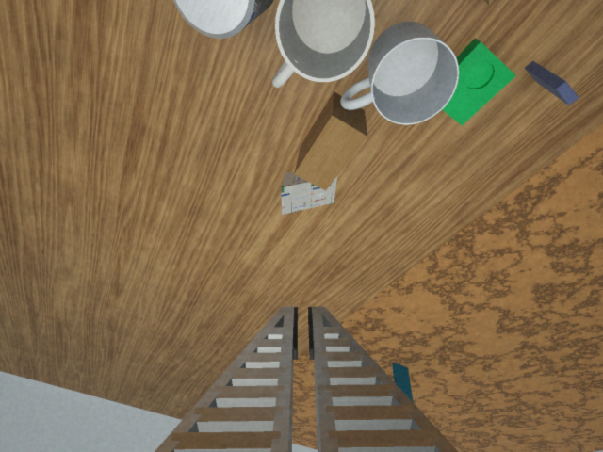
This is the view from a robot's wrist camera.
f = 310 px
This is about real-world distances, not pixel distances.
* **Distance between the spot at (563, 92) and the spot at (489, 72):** 8 cm
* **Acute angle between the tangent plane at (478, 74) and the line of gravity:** 90°
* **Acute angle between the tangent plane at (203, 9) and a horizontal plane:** 0°
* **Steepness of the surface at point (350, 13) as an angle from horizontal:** 0°
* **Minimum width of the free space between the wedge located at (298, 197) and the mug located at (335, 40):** 14 cm
